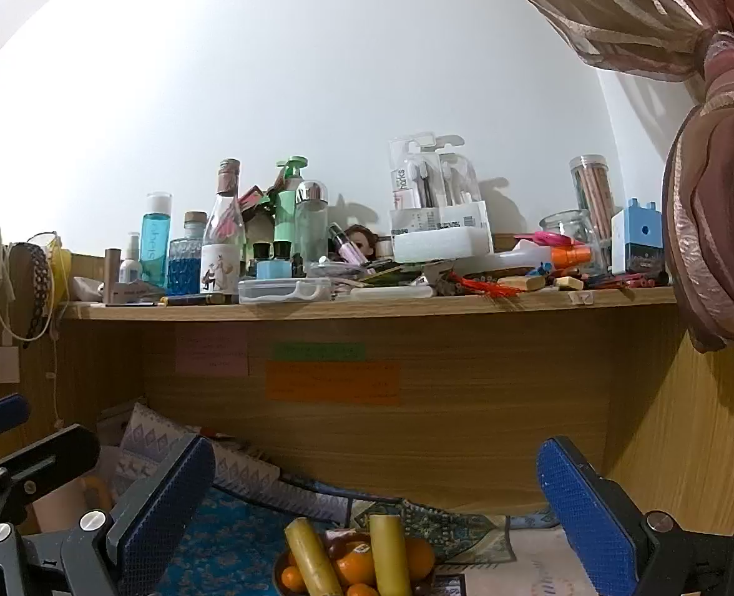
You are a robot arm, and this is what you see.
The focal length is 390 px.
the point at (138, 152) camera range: 666 millimetres.
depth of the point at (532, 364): 500 millimetres.
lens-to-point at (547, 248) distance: 344 millimetres.
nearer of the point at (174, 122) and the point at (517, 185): The point at (517, 185).
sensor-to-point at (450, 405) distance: 522 millimetres.
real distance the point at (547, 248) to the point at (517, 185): 228 millimetres.
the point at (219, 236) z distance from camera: 402 millimetres.
